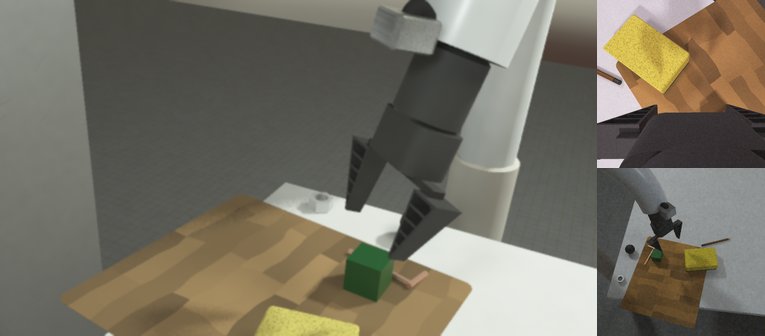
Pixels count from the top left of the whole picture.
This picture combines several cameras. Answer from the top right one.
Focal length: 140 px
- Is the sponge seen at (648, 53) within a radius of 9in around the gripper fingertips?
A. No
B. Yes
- B. Yes
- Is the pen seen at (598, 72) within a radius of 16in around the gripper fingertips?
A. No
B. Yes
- B. Yes
